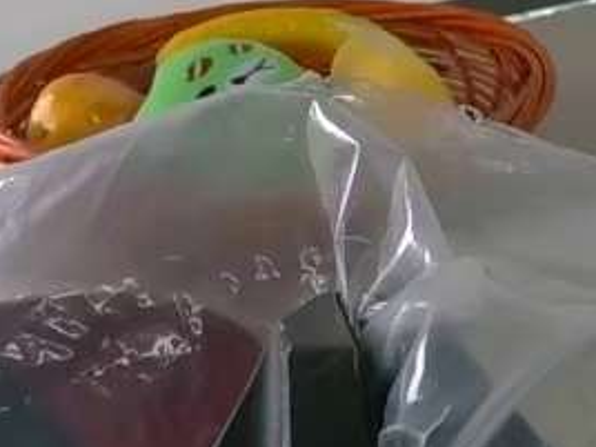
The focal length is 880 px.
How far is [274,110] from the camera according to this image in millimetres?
140

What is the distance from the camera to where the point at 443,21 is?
16.42 inches

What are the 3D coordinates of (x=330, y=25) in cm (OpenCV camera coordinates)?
(1.4, -8.6, 38.8)

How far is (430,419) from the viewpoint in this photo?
70mm

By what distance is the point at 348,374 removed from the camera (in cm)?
7.5

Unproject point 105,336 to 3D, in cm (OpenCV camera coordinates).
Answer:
(-2.9, 1.7, 13.1)

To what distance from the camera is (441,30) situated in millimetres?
417

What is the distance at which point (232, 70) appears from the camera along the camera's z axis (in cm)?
36.1

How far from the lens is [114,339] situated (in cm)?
13.1

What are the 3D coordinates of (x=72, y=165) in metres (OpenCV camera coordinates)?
(-0.038, -0.010, 0.147)

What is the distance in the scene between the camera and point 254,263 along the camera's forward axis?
133 millimetres

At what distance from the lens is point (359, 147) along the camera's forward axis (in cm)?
12.1
